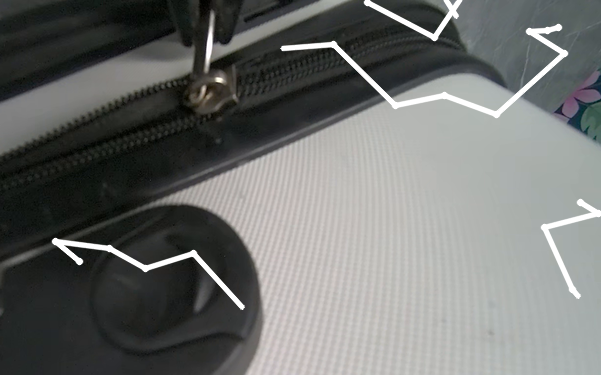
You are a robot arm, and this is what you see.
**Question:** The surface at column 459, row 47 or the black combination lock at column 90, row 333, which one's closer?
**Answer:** the black combination lock at column 90, row 333

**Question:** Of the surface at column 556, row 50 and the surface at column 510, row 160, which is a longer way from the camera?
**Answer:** the surface at column 556, row 50

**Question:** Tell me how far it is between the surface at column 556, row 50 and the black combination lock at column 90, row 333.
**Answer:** approximately 49.6 centimetres

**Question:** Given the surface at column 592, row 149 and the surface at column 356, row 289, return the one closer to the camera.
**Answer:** the surface at column 356, row 289

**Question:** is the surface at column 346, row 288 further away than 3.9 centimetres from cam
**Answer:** yes

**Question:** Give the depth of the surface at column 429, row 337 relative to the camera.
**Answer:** approximately 6.7 centimetres

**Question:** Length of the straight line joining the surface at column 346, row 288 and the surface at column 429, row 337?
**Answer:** approximately 1.6 centimetres

